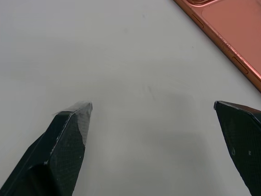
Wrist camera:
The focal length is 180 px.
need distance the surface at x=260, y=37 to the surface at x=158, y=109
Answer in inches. 3.9
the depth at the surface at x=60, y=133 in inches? 2.5
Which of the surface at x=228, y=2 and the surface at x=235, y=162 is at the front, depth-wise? surface at x=235, y=162
